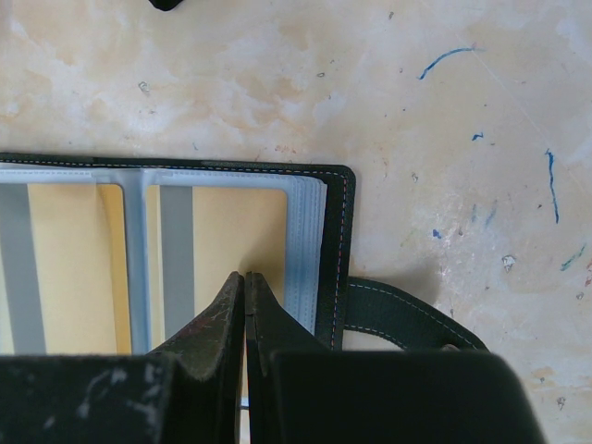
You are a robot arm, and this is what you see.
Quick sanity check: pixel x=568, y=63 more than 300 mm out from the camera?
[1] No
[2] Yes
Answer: [1] No
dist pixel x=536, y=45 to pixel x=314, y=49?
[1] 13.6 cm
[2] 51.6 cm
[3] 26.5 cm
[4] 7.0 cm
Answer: [4] 7.0 cm
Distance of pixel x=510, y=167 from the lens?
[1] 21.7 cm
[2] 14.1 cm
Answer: [2] 14.1 cm
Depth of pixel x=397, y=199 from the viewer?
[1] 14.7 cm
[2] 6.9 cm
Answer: [1] 14.7 cm
